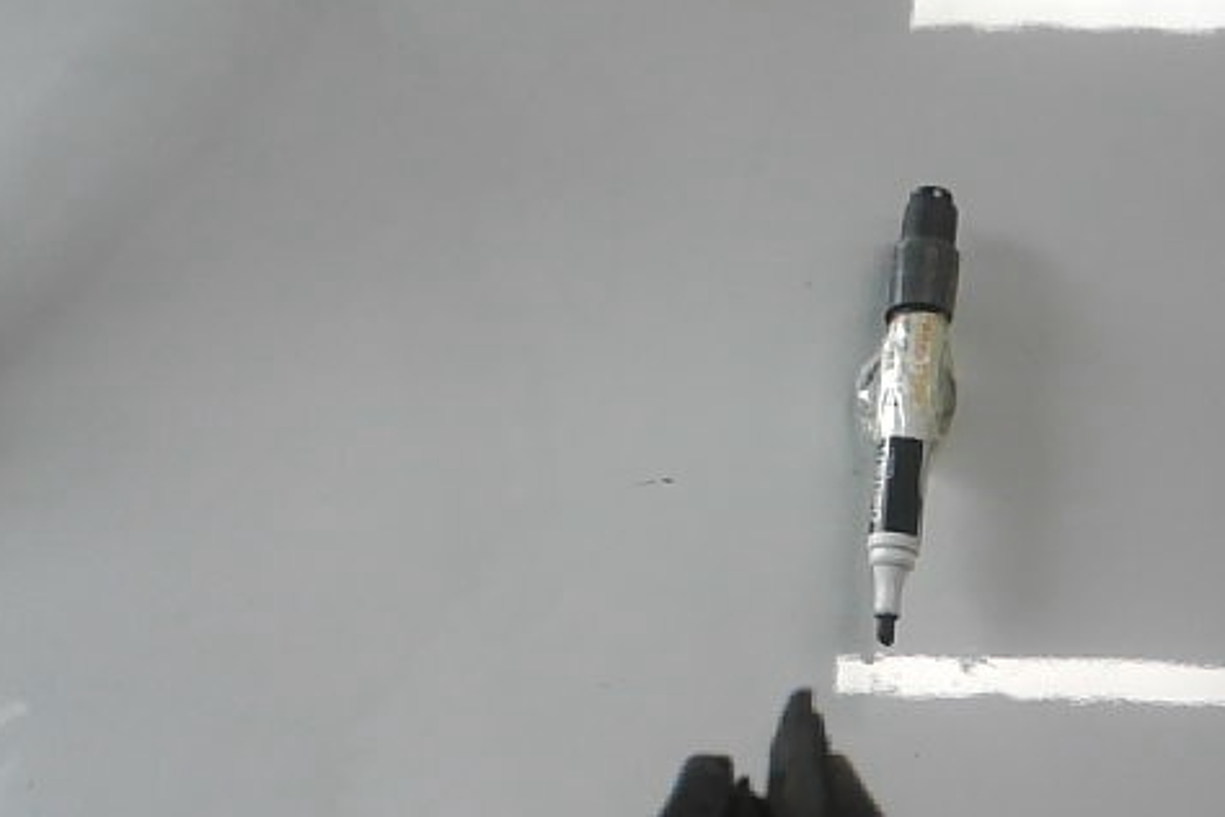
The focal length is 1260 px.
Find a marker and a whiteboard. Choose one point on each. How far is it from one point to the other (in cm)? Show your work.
Marker: at (905, 402), depth ≈ 35.8 cm
Whiteboard: at (332, 378), depth ≈ 38.5 cm
Offset across the image ≈ 17.1 cm
Depth offset = 38.5 − 35.8 = 2.7 cm
Distance = √(offset across the image² + depth offset²) = √(17.1² + 2.7²) = 17.3 cm
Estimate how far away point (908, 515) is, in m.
0.348
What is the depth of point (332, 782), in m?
0.361
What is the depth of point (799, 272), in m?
0.392
